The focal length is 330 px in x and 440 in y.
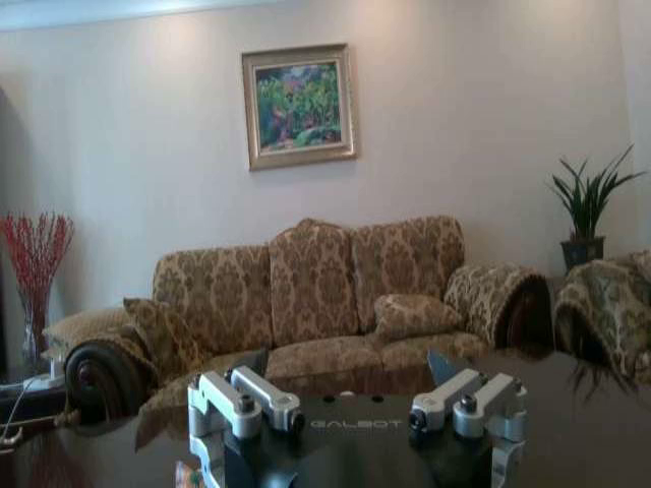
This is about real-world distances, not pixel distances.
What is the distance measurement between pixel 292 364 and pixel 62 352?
1.358 meters

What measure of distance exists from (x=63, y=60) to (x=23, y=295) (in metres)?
1.281

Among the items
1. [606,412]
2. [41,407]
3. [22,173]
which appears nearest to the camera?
[606,412]

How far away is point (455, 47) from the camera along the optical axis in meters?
2.540

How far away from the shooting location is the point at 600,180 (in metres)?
2.259

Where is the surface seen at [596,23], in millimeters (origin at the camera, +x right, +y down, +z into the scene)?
(2110, -1339, 2589)

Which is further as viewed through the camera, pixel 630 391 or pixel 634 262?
pixel 634 262

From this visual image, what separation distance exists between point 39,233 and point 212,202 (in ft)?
3.838

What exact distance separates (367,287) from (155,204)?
159.9 centimetres

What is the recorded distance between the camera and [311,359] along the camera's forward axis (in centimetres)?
154.2

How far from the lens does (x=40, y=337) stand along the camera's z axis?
7.023 ft

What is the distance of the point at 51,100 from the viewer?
93.49 inches

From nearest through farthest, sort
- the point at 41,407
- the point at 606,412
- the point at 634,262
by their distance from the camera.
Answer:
the point at 606,412, the point at 634,262, the point at 41,407

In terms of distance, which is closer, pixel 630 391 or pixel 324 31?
pixel 630 391

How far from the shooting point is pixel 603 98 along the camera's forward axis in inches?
101.55

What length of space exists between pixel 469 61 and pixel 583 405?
2326 mm

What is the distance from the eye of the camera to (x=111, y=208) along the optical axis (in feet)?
7.820

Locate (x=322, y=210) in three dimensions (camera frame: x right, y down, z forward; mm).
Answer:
(-42, -221, 2473)

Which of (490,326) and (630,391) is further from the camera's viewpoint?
(490,326)

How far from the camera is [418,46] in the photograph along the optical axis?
252.9cm

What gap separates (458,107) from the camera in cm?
253.3

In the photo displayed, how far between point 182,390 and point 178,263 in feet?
2.679

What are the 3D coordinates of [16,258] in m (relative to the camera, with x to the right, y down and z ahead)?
(-2.018, 0.040, 2.127)
